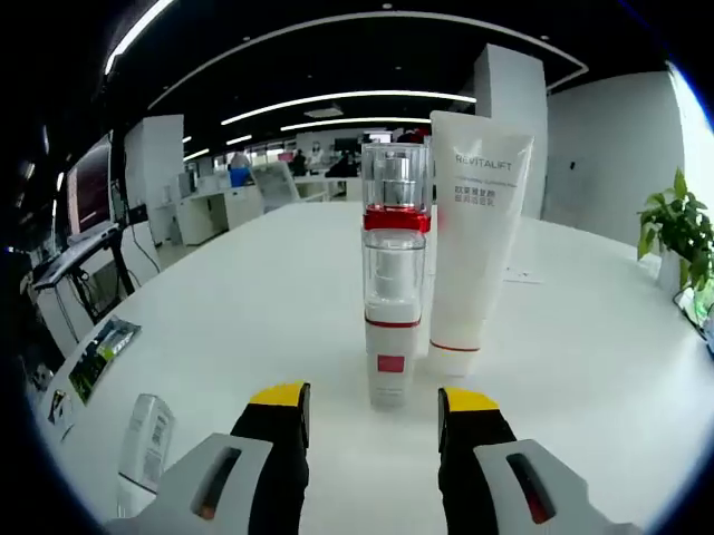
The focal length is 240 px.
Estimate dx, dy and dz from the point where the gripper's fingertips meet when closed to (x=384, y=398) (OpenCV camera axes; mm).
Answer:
(-3, 25, 19)

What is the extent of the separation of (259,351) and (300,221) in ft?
1.659

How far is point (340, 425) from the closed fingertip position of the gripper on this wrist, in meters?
0.058

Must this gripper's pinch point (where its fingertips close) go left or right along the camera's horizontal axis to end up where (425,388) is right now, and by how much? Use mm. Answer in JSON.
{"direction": "right", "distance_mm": 30}

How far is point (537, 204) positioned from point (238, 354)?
2964 mm

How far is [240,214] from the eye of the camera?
2.289 meters

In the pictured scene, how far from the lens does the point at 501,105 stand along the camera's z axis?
173.8 centimetres

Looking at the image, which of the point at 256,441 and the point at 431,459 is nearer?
the point at 256,441

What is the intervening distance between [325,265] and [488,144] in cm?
30.8

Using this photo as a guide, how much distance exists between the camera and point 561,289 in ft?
0.975

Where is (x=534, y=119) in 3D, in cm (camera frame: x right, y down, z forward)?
(180.0, -177.7, 169.0)

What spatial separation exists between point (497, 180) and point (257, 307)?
277mm

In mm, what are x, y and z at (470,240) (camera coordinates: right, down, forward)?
(52, -21, 118)

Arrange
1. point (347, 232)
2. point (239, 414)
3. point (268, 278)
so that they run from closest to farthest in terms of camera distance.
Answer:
1. point (239, 414)
2. point (268, 278)
3. point (347, 232)

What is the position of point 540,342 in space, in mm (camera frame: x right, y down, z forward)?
(180, 68, 201)

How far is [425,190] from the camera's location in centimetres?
11.5

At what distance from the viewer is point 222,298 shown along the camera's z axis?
0.918 ft

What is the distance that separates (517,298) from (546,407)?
17.5 centimetres

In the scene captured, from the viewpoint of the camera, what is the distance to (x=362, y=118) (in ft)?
14.399

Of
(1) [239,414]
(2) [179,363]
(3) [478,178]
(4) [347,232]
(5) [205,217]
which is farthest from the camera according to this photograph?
(5) [205,217]

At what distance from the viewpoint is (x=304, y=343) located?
0.213 m

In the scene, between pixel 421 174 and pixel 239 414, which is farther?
pixel 239 414

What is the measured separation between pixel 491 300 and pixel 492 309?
10 millimetres

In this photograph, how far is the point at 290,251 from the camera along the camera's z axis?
0.427 m

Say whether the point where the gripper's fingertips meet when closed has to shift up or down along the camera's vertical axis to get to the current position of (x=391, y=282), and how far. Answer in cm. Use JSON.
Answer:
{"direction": "up", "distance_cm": 5.4}

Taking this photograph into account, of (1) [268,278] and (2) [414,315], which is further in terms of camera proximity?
(1) [268,278]

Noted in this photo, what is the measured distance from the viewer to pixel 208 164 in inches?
160.48
